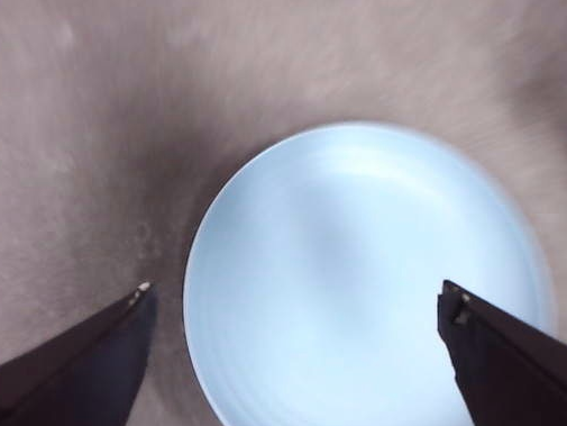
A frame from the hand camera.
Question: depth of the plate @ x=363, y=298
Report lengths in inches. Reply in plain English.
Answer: 11.3 in or so.

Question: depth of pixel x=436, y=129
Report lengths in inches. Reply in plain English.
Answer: 12.9 in or so.

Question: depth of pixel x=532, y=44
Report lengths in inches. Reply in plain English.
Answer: 14.0 in or so.

